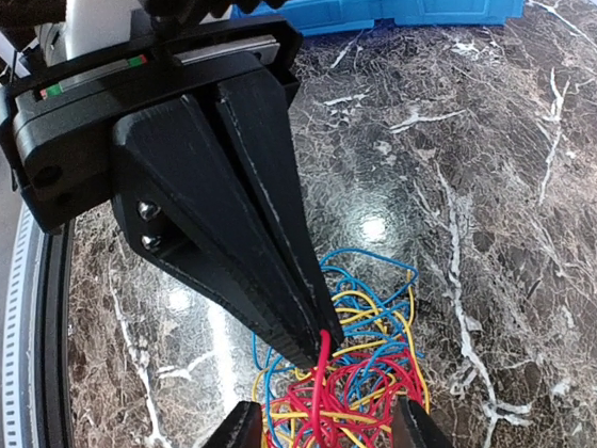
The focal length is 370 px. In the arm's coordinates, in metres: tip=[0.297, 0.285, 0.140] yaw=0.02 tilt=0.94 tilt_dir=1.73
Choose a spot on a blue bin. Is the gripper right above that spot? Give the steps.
Blue bin: pixel (446, 1)
Where the gripper would land: (363, 412)
Offset right in the picture ≈ 0.110 m
Offset up in the picture ≈ 0.355 m
Picture right, in the arm's axes = (cos(yaw), sin(yaw)) = (cos(0.02), sin(0.02)) = (1.000, 0.020)
Picture up, in the arm's axes = (-sin(yaw), cos(yaw)) = (-0.020, 1.000)
Move = offset right × picture right + offset up × picture up = 0.110 × (1.000, 0.020) + 0.355 × (-0.020, 1.000) = (0.103, 0.357) m
Target = tip + move = (0.297, 0.285) + (0.103, 0.357) = (0.400, 0.642) m
Length of the move = √(0.103² + 0.357²) = 0.372 m
Lined up (within 0.02 m)? 0.372 ≥ 0.02, so no
